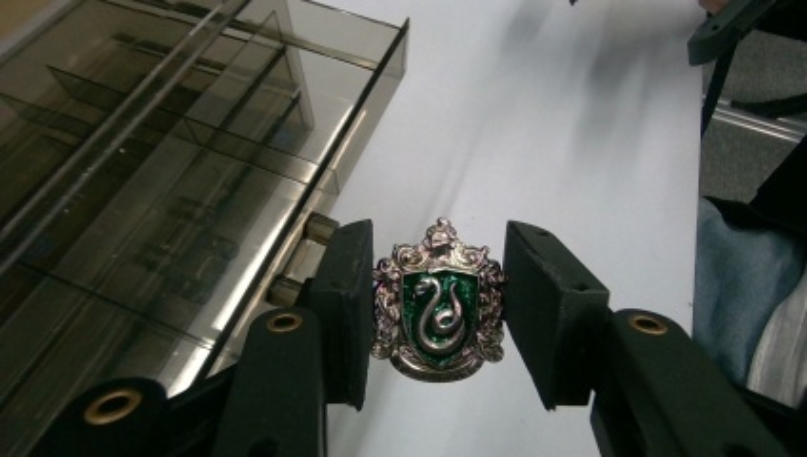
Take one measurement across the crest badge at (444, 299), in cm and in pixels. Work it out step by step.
True span ≈ 2.7 cm
Endpoints: (375, 299), (501, 299)
Apparent span = 501 − 375 = 126 px
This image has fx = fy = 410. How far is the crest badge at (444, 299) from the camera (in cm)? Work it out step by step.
Distance from the camera = focal length × true span / apparent span = 410 × 2.7 / 126 = 8.8 cm
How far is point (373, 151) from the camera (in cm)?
27.2
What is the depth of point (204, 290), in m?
0.22
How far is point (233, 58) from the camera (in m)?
0.18
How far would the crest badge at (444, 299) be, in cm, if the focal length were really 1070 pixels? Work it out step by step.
Distance from the camera = focal length × true span / apparent span = 1070 × 2.7 / 126 = 22.9 cm
